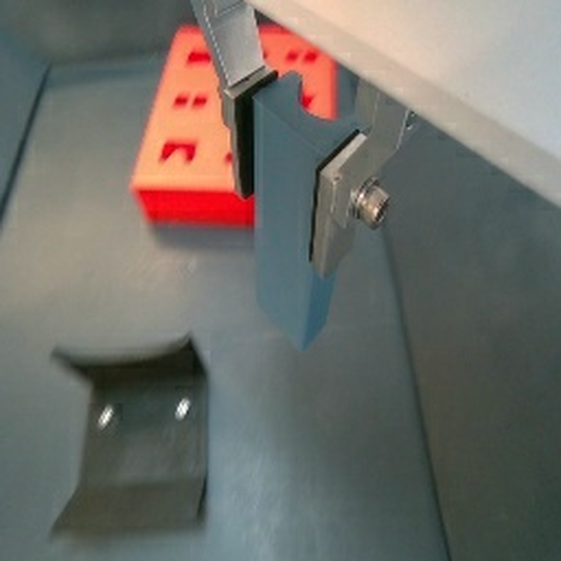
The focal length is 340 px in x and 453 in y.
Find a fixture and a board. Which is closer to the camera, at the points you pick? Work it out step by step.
Fixture: at (132, 437), depth ≈ 32.6 cm
Board: at (209, 139), depth ≈ 41.1 cm
Depths: 32.6 < 41.1
Closer: fixture
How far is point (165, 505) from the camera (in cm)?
28.3
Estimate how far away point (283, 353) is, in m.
0.358
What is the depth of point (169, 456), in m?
0.317
